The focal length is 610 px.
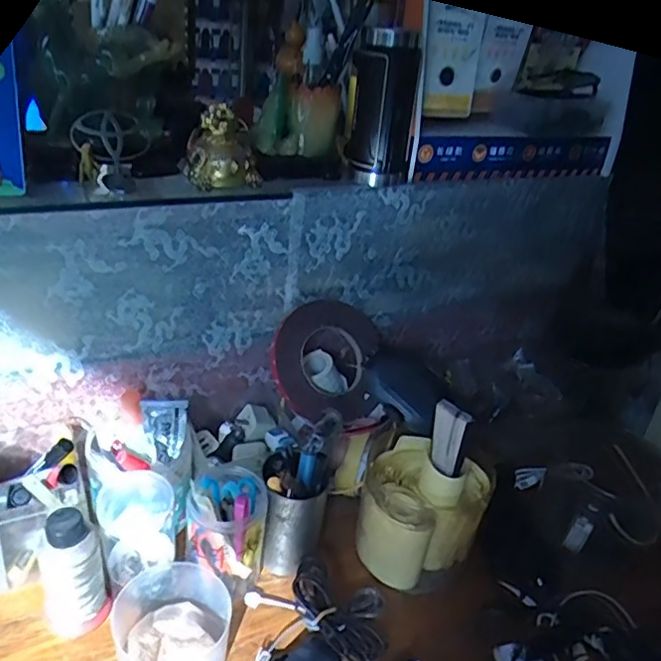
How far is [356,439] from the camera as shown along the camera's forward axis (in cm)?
67.2

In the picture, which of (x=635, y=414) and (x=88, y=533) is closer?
(x=88, y=533)

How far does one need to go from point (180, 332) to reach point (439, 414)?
279mm

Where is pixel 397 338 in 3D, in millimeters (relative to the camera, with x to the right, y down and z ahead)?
(86, 11, 775)

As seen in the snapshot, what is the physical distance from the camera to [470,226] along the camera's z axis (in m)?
0.749

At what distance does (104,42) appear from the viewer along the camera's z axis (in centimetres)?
55.4

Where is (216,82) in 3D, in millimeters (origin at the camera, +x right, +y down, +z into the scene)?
(-452, -984, 2409)

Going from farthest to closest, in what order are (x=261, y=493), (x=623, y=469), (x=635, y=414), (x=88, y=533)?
(x=635, y=414), (x=623, y=469), (x=261, y=493), (x=88, y=533)

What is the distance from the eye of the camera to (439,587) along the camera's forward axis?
0.613m

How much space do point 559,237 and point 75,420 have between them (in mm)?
665

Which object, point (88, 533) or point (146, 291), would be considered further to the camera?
point (146, 291)

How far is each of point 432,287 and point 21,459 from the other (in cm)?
50.1

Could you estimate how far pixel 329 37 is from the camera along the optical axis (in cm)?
76.6

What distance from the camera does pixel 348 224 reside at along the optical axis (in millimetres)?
670

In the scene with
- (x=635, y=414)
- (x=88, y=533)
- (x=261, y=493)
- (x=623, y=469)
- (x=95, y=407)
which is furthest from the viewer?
(x=635, y=414)

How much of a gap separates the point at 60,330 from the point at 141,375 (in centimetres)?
9.7

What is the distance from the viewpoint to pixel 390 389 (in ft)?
2.023

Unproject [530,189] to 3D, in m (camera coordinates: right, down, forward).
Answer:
(0.256, -0.181, 0.774)

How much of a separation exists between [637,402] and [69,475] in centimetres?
73.6

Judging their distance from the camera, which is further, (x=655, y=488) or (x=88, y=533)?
(x=655, y=488)

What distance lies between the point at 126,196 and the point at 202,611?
39.4 cm

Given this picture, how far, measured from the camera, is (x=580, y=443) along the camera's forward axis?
732 millimetres

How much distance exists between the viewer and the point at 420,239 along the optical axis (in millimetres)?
716
